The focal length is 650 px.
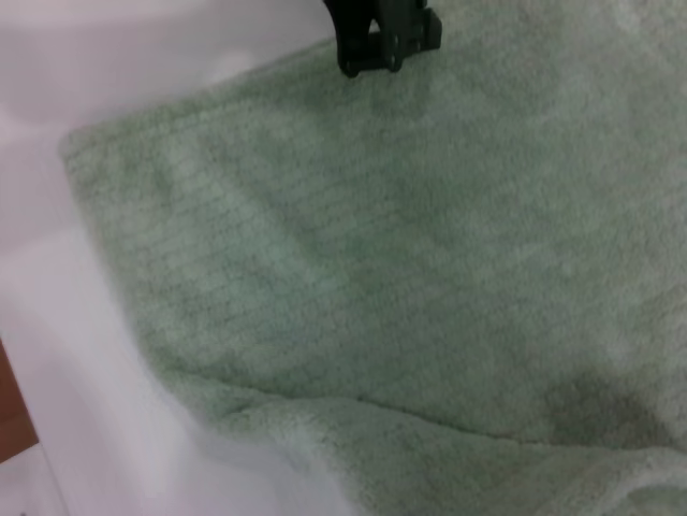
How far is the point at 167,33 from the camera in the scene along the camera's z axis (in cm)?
36.7

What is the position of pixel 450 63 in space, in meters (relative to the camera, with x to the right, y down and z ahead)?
(0.055, -0.108, 0.362)

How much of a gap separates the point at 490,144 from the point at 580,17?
0.317 ft

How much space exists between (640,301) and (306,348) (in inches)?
6.59

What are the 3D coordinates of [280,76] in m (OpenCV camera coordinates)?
(-0.038, -0.100, 0.358)

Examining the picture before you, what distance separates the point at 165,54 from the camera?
0.36 metres

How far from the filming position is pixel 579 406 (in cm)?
31.2

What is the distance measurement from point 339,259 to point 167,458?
124 mm

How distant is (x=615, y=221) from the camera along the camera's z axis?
337mm

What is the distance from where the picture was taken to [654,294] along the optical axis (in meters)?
0.33

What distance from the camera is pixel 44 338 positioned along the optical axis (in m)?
0.32

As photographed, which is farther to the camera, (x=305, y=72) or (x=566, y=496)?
(x=305, y=72)

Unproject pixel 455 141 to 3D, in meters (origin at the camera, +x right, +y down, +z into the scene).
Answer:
(0.056, -0.063, 0.349)

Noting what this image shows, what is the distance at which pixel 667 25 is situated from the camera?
37.1 centimetres

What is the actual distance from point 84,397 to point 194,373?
53 millimetres

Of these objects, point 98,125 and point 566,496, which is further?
point 98,125

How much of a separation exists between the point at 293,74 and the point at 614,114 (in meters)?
0.18

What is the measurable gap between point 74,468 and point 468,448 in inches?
7.18

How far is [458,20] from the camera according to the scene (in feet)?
1.21

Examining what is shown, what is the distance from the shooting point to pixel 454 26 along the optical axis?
36.9 cm
